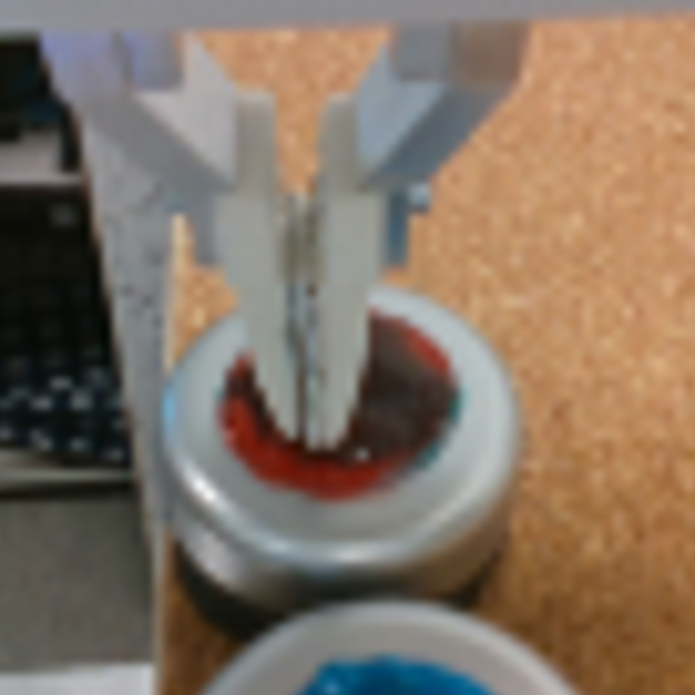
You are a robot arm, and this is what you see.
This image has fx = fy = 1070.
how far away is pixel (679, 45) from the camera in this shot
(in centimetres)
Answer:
34.2 centimetres
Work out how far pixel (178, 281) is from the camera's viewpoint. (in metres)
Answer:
0.267 metres
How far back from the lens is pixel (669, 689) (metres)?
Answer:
0.197 metres
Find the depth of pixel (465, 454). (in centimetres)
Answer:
18.7 centimetres
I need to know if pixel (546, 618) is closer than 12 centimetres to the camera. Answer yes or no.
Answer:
no
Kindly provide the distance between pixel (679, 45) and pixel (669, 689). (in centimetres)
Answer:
21.9 centimetres
